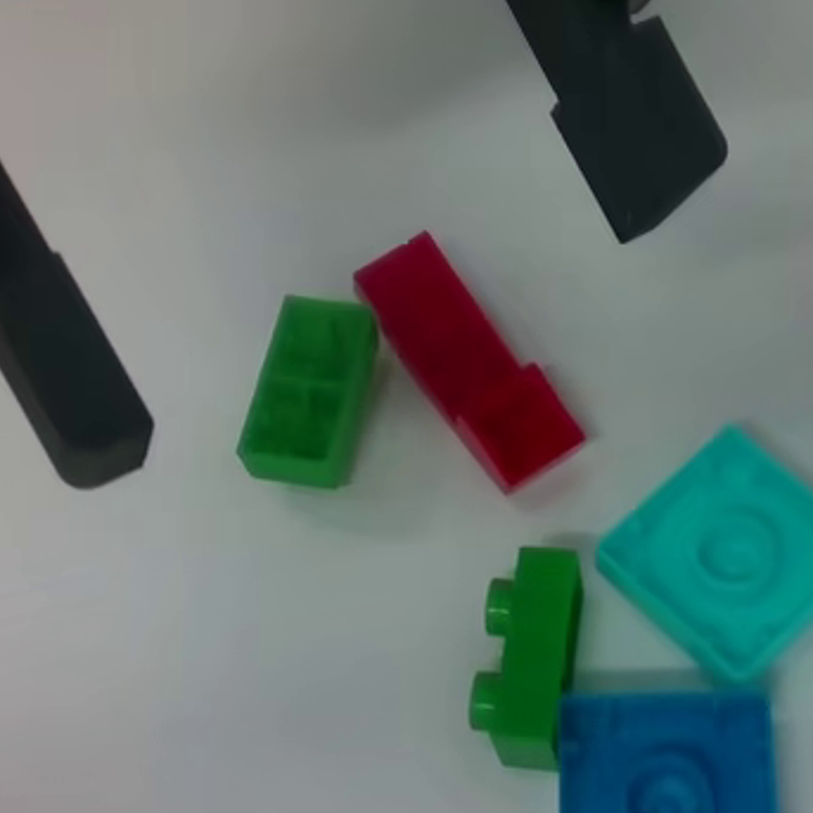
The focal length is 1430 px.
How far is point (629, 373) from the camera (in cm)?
25.5
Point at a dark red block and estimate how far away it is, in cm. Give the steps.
Location: (501, 404)
Opposite edges: (424, 392), (498, 336)
Size in the image = sqrt((498 - 424)^2 + (392 - 336)^2) = 93 px
Real size: about 1.6 cm
Distance = focal length * real size / size in the image = 1430 * 1.6 / 93 = 24.6 cm
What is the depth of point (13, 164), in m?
0.28
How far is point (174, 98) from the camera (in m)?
0.29
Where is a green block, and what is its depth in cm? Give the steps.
Location: (302, 432)
Opposite edges: (259, 379), (365, 406)
Size in the image = sqrt((365 - 259)^2 + (406 - 379)^2) = 109 px
Real size: about 1.8 cm
Distance = focal length * real size / size in the image = 1430 * 1.8 / 109 = 23.6 cm
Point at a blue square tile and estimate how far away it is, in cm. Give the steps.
Location: (669, 781)
Opposite edges: (560, 803), (776, 803)
Size in the image = 776 - 560 = 216 px
Real size: about 3.1 cm
Distance = focal length * real size / size in the image = 1430 * 3.1 / 216 = 20.5 cm
